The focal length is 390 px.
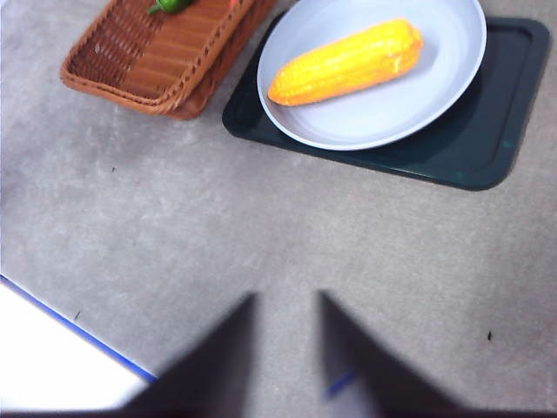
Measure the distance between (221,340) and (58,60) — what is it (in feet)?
2.114

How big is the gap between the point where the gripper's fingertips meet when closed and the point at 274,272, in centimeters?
20.3

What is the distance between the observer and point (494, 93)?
31.4cm

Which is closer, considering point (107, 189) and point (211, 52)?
point (211, 52)

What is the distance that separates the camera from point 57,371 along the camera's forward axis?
1.197 feet

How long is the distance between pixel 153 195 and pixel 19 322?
7.46 inches

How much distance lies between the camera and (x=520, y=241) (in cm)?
26.9

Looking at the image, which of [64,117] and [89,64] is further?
[64,117]

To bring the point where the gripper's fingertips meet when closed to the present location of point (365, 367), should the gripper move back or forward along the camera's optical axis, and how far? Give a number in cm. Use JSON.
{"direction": "back", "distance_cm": 4.7}

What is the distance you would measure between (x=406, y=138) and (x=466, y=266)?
11.3cm

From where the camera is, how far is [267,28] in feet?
1.462

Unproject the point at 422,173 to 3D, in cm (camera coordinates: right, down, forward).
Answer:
(10.7, -2.7, 30.6)

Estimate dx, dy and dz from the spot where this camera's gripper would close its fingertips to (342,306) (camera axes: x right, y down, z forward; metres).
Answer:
(0.042, 0.044, 0.171)

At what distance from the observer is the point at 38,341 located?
0.387m

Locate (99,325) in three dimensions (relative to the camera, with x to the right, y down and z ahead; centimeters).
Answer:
(-17.4, 11.0, 36.9)

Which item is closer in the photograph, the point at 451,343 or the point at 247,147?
the point at 451,343

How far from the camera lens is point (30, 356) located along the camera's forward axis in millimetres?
383

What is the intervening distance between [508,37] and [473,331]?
0.244m

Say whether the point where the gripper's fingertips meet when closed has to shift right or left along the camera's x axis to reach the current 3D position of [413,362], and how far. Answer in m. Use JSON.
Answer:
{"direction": "right", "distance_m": 0.085}

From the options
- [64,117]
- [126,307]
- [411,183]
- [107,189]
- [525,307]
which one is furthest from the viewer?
[64,117]

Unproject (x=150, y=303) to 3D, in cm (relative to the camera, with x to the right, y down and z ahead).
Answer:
(-12.2, 8.7, 35.8)

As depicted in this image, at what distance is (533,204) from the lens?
10.83 inches

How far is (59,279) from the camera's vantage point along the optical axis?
0.410 meters

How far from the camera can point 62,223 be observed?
44.2 cm

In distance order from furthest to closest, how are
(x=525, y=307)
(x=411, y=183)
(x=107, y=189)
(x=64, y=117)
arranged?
(x=64, y=117) > (x=107, y=189) > (x=411, y=183) > (x=525, y=307)

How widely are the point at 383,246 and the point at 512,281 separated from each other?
0.087m

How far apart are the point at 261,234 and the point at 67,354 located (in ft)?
0.710
